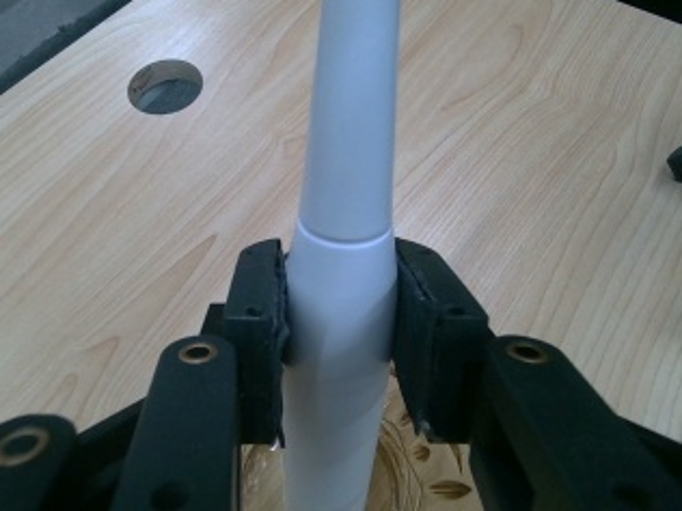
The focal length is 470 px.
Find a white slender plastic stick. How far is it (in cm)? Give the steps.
Position in the image: (342, 249)
Edges: (292, 251), (394, 253)
Size in the image = √((394 − 292)² + (253 − 251)²) = 102 px
True size ≈ 1.9 cm
Depth = focal length × true size ÷ size in the image = 470 × 1.9 ÷ 102 = 8.8 cm
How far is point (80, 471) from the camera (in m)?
0.060
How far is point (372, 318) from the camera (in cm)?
8.9
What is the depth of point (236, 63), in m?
0.312
